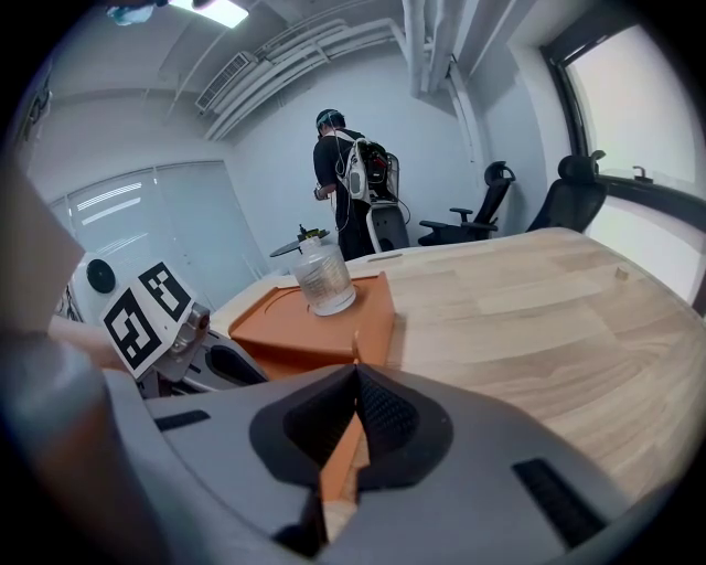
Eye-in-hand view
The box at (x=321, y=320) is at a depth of 20.6 cm.
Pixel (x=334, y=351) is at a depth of 15.2 cm.
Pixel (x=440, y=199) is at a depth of 161.8 cm.
